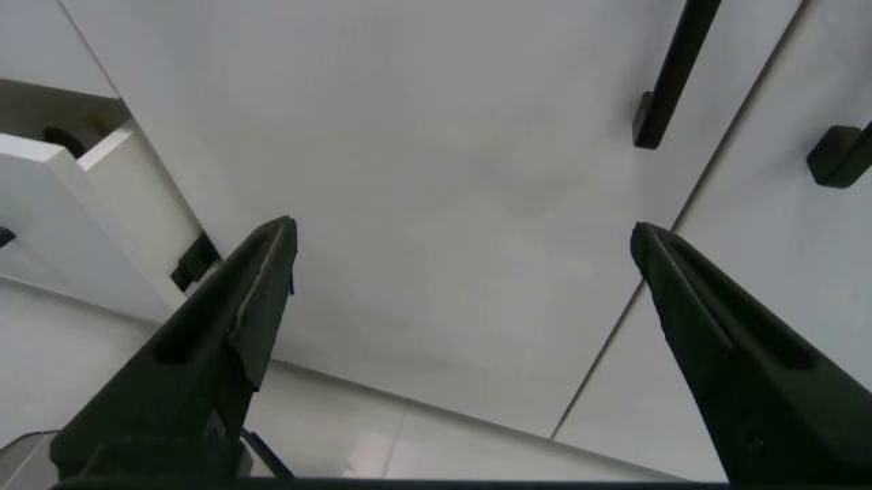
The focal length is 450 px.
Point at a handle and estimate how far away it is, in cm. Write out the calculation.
Pixel: (839, 157)
Edge pixels: (839, 125), (839, 188)
Apparent size = 188 - 125 = 63 px
Real size ≈ 3.0 cm
Distance from the camera = focal length · real size / apparent size = 450 · 3.0 / 63 = 21.4 cm
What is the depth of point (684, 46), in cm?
19.2
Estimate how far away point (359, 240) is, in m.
0.41
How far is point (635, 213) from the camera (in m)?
0.29
